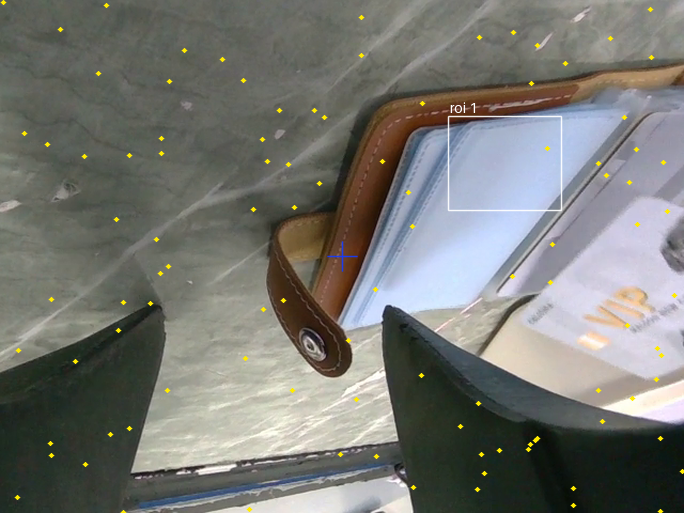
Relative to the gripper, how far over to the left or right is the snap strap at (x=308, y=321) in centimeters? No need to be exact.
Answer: 1 centimetre to the right
